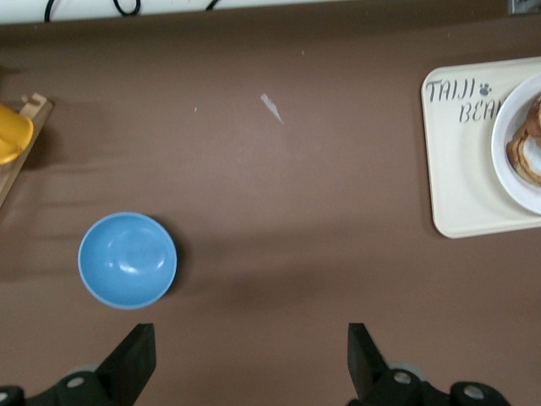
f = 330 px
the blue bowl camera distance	0.485 meters.
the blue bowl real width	0.132 meters.
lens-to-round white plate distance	0.516 meters.
